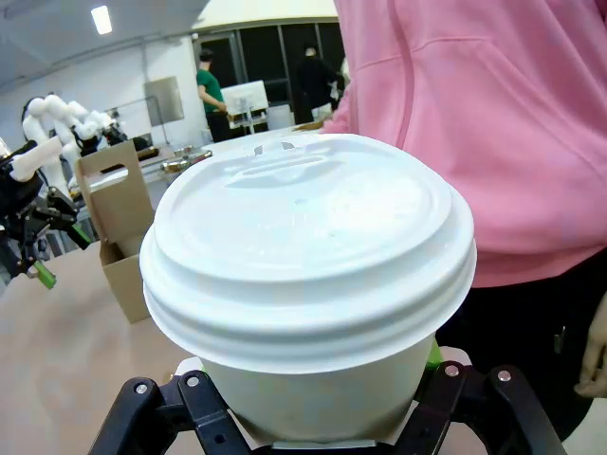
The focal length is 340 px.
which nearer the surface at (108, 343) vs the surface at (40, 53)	surface at (108, 343)
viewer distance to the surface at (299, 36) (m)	5.86
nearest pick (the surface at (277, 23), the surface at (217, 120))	surface at (217, 120)
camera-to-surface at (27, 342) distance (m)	0.39
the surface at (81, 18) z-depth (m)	3.38
